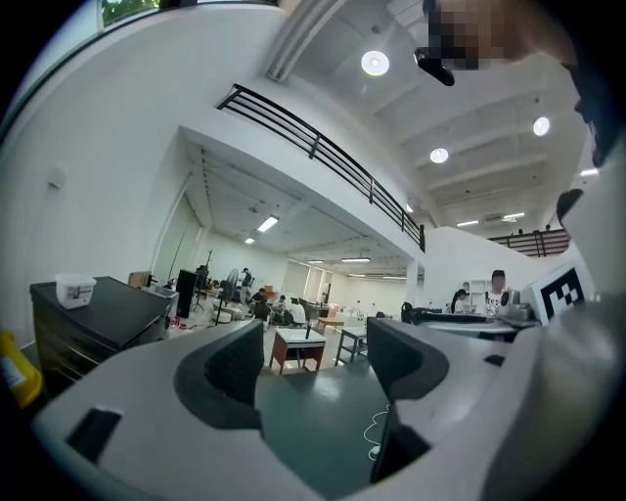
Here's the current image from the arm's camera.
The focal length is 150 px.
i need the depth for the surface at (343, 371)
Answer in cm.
Its depth is about 177.1 cm.
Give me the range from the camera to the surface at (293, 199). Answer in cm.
Around 261.0 cm.
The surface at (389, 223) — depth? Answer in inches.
It's about 115.1 in away.
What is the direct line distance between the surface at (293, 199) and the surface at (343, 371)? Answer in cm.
Estimated: 295.2 cm.
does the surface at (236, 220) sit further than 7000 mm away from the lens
no
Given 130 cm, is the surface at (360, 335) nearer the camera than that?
no
